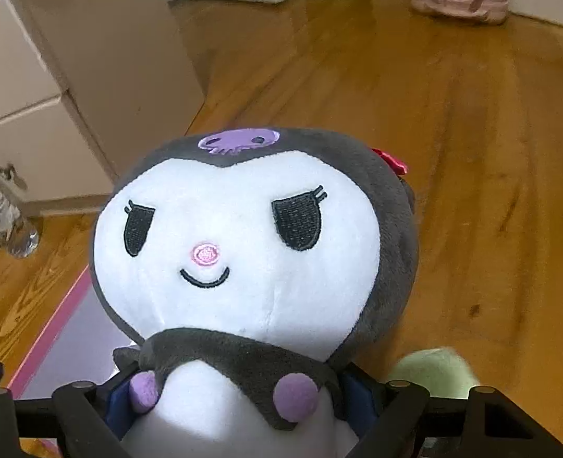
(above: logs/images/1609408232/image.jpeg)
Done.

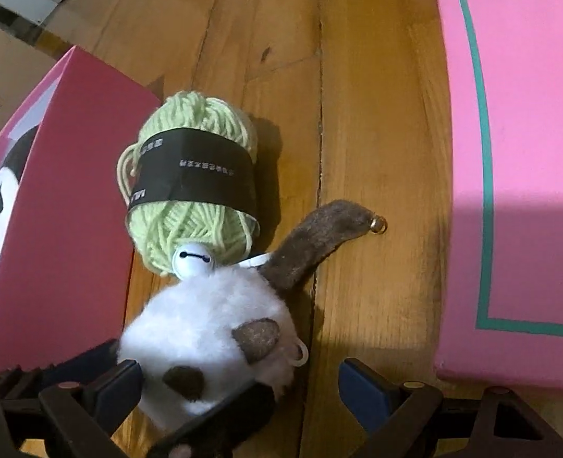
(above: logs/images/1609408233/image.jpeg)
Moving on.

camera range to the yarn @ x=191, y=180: 19.1 cm
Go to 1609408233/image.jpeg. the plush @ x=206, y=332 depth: 14.9 cm
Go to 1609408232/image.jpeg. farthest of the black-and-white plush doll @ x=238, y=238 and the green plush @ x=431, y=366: the green plush
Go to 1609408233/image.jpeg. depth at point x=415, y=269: 18.2 cm
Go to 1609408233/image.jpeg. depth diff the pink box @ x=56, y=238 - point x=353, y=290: 5.0 cm
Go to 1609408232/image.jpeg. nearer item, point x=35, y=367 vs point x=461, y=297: point x=35, y=367
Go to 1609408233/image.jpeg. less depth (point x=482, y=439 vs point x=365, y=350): point x=482, y=439
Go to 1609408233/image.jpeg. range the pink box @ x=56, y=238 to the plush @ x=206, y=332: 16.8 cm
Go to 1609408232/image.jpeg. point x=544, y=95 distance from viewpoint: 58.7 cm
